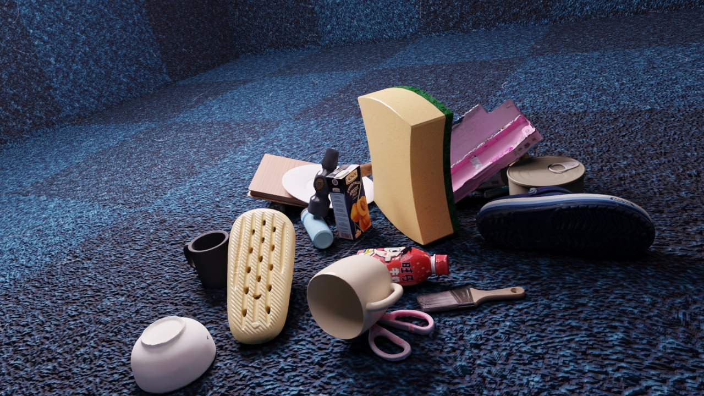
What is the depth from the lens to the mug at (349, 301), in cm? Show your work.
Edge pixels: (315, 321), (386, 266)
True span across the view ~ 12.2 cm
Apparent span = sqrt((386 - 315)**2 + (321 - 266)**2) = 90 px
Focal length ~ 500 px
Distance = focal length * true span / apparent span = 500 * 12.2 / 90 = 67.8 cm
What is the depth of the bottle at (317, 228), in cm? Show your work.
Edge pixels: (306, 208), (327, 247)
True span across the view ~ 8.7 cm
Apparent span = sqrt((327 - 306)**2 + (247 - 208)**2) = 44 px
Distance = focal length * true span / apparent span = 500 * 8.7 / 44 = 98.9 cm
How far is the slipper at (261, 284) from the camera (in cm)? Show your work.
Edge pixels: (264, 208), (254, 344)
True span across the view ~ 22.0 cm
Apparent span = sqrt((264 - 254)**2 + (344 - 208)**2) = 136 px
Distance = focal length * true span / apparent span = 500 * 22.0 / 136 = 80.9 cm
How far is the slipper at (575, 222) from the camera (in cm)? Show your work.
Edge pixels: (477, 213), (654, 232)
True span across the view ~ 27.6 cm
Apparent span = sqrt((654 - 477)**2 + (232 - 213)**2) = 178 px
Distance = focal length * true span / apparent span = 500 * 27.6 / 178 = 77.5 cm
